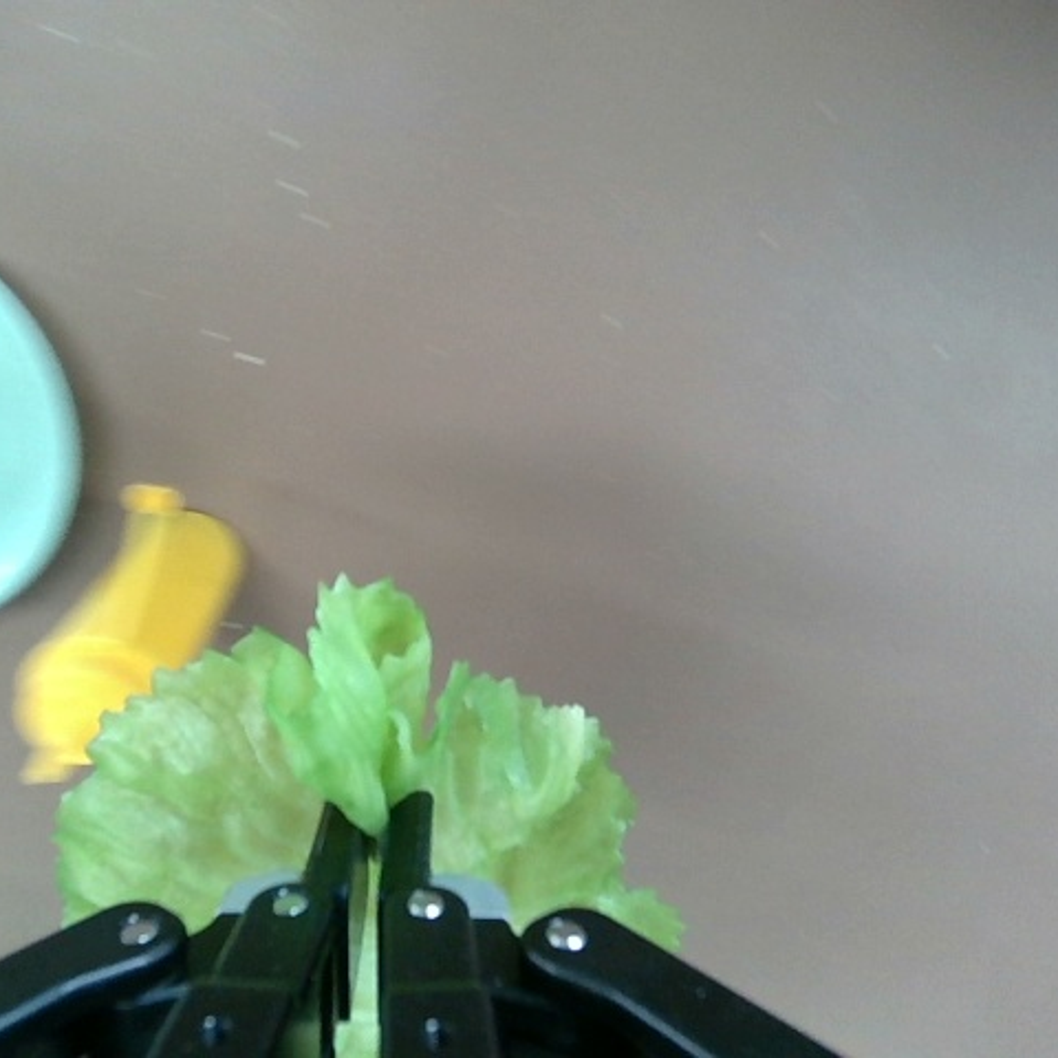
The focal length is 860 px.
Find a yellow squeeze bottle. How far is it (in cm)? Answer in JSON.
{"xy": [153, 611], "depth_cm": 31.2}
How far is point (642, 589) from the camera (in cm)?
43.9
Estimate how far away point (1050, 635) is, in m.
0.459
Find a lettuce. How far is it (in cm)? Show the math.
Location: (217, 772)
Opposite edges: (92, 747), (610, 766)
Size in pixels = sqrt((610 - 92)^2 + (766 - 747)^2) = 518 px
Physical size: about 10.7 cm
Depth = focal length * physical size / size in pixels = 860 * 10.7 / 518 = 17.8 cm
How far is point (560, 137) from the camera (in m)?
0.365
